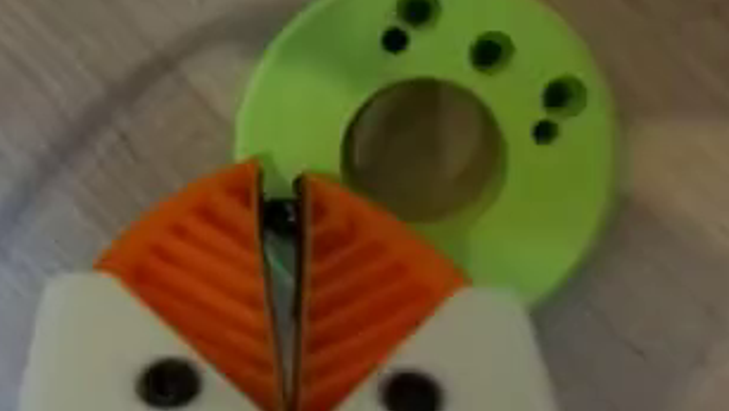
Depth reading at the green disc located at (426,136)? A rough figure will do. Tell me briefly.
The range from the camera to the green disc located at (426,136) is 9 in.
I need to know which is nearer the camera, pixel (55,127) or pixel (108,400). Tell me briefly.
Looking at pixel (55,127) and pixel (108,400), the camera sits closer to pixel (108,400).
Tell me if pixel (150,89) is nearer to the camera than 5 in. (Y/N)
N
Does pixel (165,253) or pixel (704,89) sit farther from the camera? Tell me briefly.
Of pixel (165,253) and pixel (704,89), the one farther from the camera is pixel (704,89).
